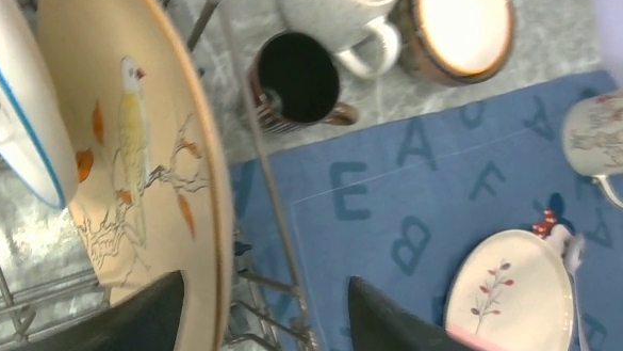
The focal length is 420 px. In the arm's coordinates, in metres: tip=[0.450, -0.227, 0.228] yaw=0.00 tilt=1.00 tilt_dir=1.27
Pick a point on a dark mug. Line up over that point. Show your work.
Dark mug: at (295, 88)
Going straight down, the gripper lands at: (171, 266)
Offset right in the image: about 0.088 m
Offset up in the image: about 0.145 m
Image right, in the arm's axes = (cos(yaw), sin(yaw)) = (cos(0.00), sin(0.00)) = (1.000, 0.000)
Image up, in the arm's axes = (-sin(yaw), cos(yaw)) = (0.000, 1.000)
Move = offset right * image right + offset up * image up = 0.088 * (1.000, 0.000) + 0.145 * (0.000, 1.000) = (0.088, 0.145) m
Target = tip + move = (0.450, -0.227) + (0.088, 0.145) = (0.538, -0.082) m
Distance to move = sqrt(0.088^2 + 0.145^2) = 0.170 m
Already lined up (within 0.02 m)? 0.170 >= 0.02, so no
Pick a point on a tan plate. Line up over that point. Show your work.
Tan plate: at (150, 207)
Going straight down, the gripper lands at: (171, 266)
Offset right in the image: about -0.031 m
Offset up in the image: about 0.035 m
Image right, in the arm's axes = (cos(yaw), sin(yaw)) = (cos(0.00), sin(0.00)) = (1.000, 0.000)
Image up, in the arm's axes = (-sin(yaw), cos(yaw)) = (0.000, 1.000)
Move = offset right * image right + offset up * image up = -0.031 * (1.000, 0.000) + 0.035 * (0.000, 1.000) = (-0.031, 0.035) m
Target = tip + move = (0.450, -0.227) + (-0.031, 0.035) = (0.419, -0.192) m
Distance to move = sqrt((-0.031)^2 + 0.035^2) = 0.047 m
Already lined up (within 0.02 m)? 0.047 >= 0.02, so no
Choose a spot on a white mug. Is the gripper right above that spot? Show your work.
White mug: at (340, 10)
Going straight down, the gripper lands at: (171, 266)
Offset right in the image: about 0.111 m
Offset up in the image: about 0.200 m
Image right, in the arm's axes = (cos(yaw), sin(yaw)) = (cos(0.00), sin(0.00)) = (1.000, 0.000)
Image up, in the arm's axes = (-sin(yaw), cos(yaw)) = (0.000, 1.000)
Move = offset right * image right + offset up * image up = 0.111 * (1.000, 0.000) + 0.200 * (0.000, 1.000) = (0.111, 0.200) m
Target = tip + move = (0.450, -0.227) + (0.111, 0.200) = (0.561, -0.027) m
Distance to move = sqrt(0.111^2 + 0.200^2) = 0.229 m
Lined up (within 0.02 m)? 0.229 >= 0.02, so no
